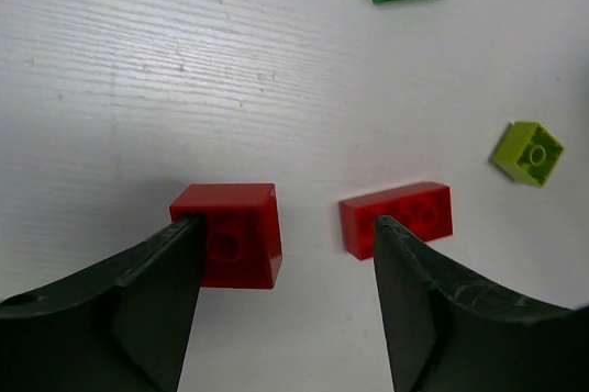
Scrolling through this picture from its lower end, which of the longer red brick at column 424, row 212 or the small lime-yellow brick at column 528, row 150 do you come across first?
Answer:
the longer red brick
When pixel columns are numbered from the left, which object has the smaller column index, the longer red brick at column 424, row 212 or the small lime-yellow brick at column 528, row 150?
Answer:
the longer red brick
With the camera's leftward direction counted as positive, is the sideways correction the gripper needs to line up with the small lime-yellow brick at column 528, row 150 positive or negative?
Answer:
negative
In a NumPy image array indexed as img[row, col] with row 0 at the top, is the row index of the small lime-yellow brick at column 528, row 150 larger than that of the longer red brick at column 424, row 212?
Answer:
no
